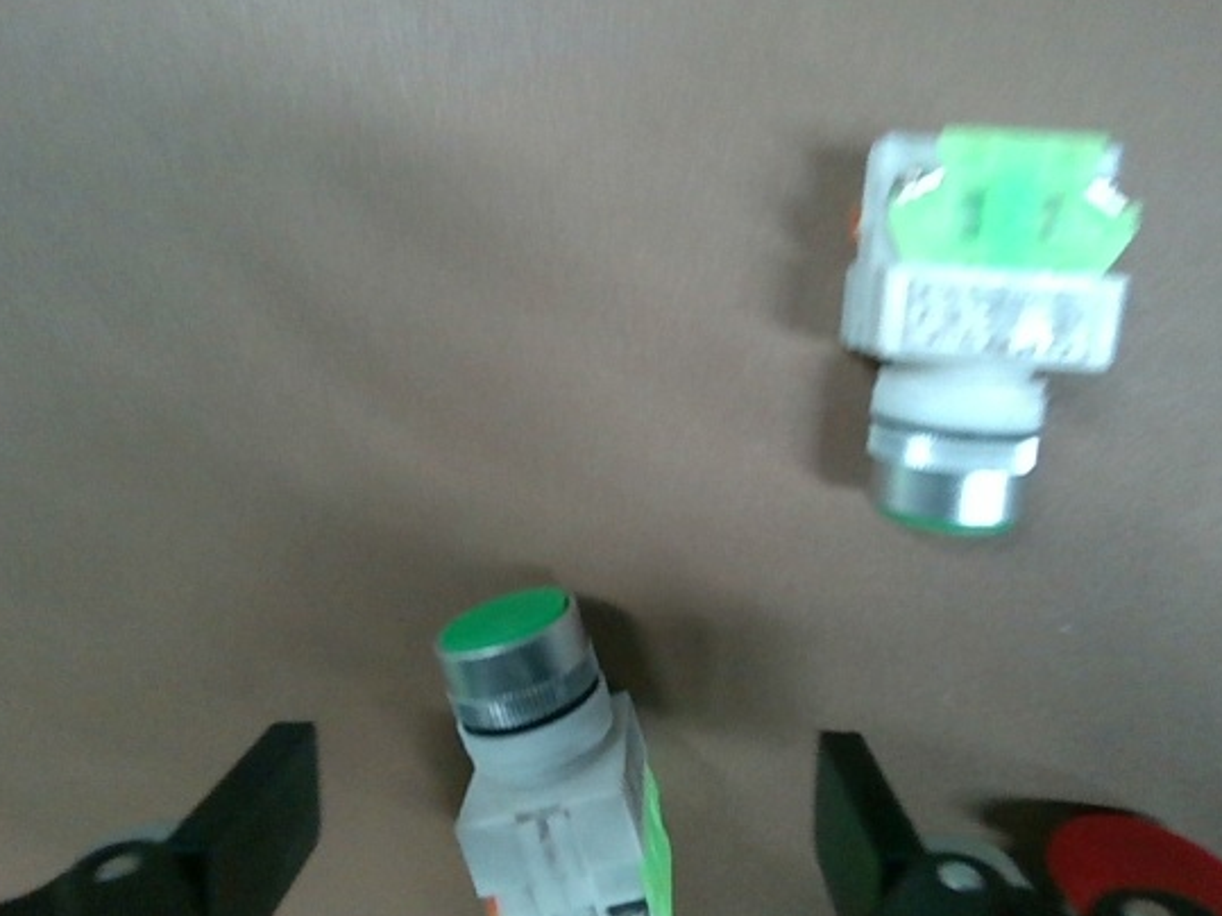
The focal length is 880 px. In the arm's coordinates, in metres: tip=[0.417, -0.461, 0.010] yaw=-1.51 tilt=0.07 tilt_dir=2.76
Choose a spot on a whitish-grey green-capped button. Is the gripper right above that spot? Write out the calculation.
Whitish-grey green-capped button: at (549, 799)
Spot straight below the gripper: (568, 786)
Error right in the picture ≈ -0.002 m
Error up in the picture ≈ 0.006 m
Picture right, in the arm's axes = (cos(yaw), sin(yaw)) = (cos(-1.51), sin(-1.51)) = (0.061, -0.998)
Picture up, in the arm's axes = (-sin(yaw), cos(yaw)) = (0.998, 0.061)
Move = error right × picture right + error up × picture up = -0.002 × (0.061, -0.998) + 0.006 × (0.998, 0.061) = (0.006, 0.002) m
Goal = tip + move = (0.417, -0.461) + (0.006, 0.002) = (0.423, -0.459) m
Distance to move = √(0.006² + 0.002²) = 0.006 m
Lined up (within 0.02 m)? 0.006 < 0.02, so yes
